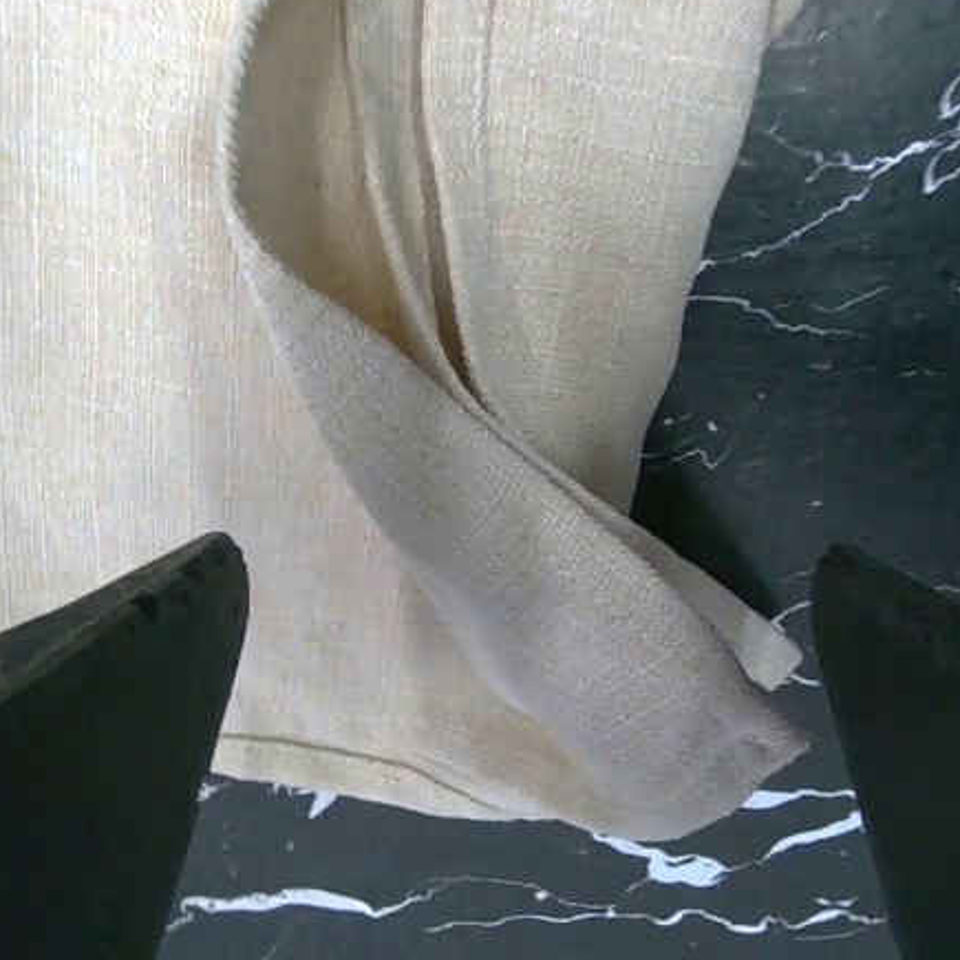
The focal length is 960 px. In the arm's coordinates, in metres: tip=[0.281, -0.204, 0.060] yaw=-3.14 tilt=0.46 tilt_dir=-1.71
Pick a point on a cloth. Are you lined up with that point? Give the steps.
Cloth: at (190, 197)
Going straight down, the gripper lands at: (525, 552)
Offset right in the image ≈ -0.056 m
Offset up in the image ≈ 0.048 m
Image right, in the arm's axes = (cos(yaw), sin(yaw)) = (cos(-3.14), sin(-3.14)) = (-1.000, -0.002)
Image up, in the arm's axes = (-sin(yaw), cos(yaw)) = (0.002, -1.000)
Move = offset right × image right + offset up × image up = -0.056 × (-1.000, -0.002) + 0.048 × (0.002, -1.000) = (0.056, -0.048) m
Goal = tip + move = (0.281, -0.204) + (0.056, -0.048) = (0.337, -0.252) m
Length of the move = √(0.056² + (-0.048)²) = 0.074 m
Lined up (within 0.02 m)? 0.074 ≥ 0.02, so no
